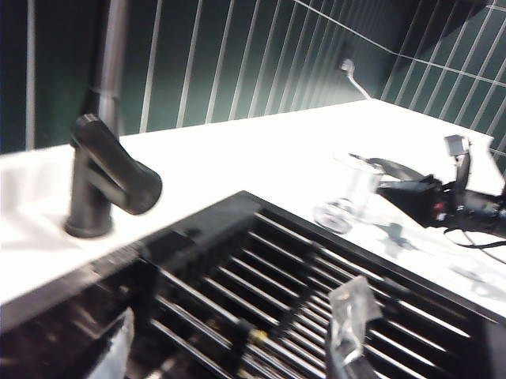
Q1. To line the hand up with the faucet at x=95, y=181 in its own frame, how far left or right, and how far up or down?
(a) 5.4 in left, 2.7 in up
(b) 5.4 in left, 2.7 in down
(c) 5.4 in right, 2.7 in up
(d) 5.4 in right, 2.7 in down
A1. (b)

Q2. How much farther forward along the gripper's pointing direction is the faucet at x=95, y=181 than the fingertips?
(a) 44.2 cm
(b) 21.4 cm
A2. (b)

